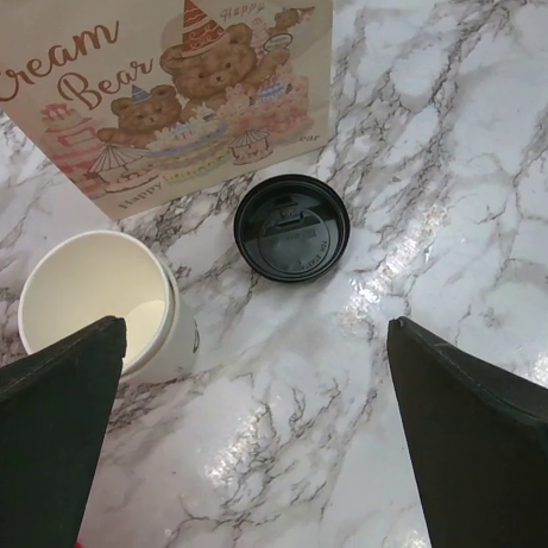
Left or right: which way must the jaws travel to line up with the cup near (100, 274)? Left!
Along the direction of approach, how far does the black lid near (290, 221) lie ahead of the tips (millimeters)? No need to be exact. About 197 millimetres, forward only.
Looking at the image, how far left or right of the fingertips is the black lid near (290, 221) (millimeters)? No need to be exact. 20 millimetres to the right to line up with the black lid near (290, 221).
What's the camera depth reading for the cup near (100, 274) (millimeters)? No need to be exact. Looks like 307 millimetres.
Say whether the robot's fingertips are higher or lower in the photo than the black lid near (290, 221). In the photo, the robot's fingertips appear lower than the black lid near (290, 221).
